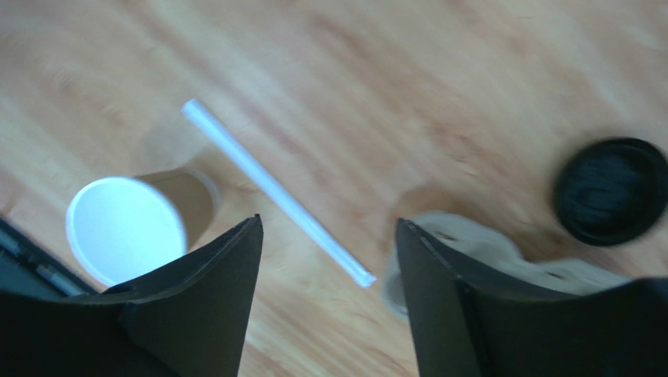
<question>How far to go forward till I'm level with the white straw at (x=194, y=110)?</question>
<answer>Around 16.4 centimetres.</answer>
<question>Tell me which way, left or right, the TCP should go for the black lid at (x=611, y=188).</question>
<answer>Right.</answer>
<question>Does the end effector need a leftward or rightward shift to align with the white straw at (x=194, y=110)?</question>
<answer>Left.</answer>
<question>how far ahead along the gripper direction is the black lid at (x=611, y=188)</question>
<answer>Around 9.4 centimetres.</answer>
